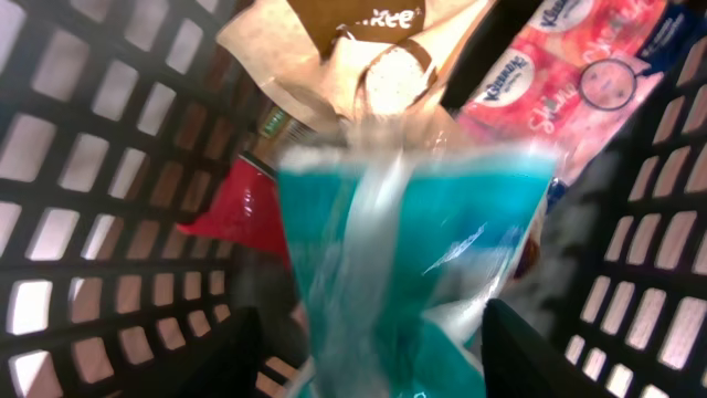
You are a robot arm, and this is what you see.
**If the pink tissue packet @ <574, 77> is the target, is a rightward correction in the camera view the wrong move?**
no

**Would moving the red packet @ <238, 210> leftward in the camera view bring it horizontally closer to the brown packet @ <365, 45>?**
no

**If a tracker's offset is estimated x minus true x (rightward positive), and it put the estimate on the pink tissue packet @ <574, 77> when the truth was the brown packet @ <365, 45>, is the offset positive or negative?**
positive

